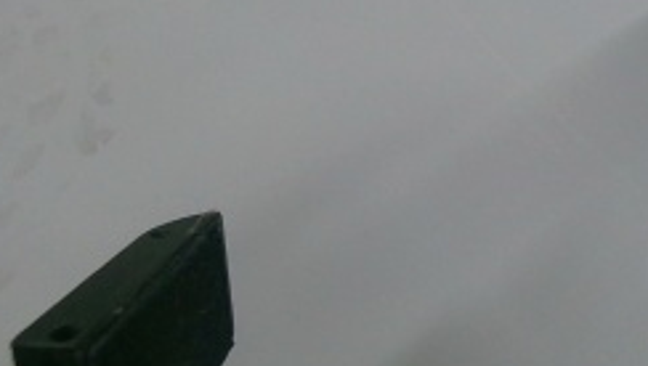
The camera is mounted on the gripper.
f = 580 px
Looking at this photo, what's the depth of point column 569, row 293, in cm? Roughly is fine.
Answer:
about 14 cm
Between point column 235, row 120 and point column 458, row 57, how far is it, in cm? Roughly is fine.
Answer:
about 8 cm
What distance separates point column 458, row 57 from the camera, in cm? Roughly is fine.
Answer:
about 20 cm
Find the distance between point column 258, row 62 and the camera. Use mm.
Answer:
about 219 mm
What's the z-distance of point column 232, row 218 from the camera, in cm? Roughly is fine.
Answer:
about 18 cm
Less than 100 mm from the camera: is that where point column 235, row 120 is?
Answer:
no
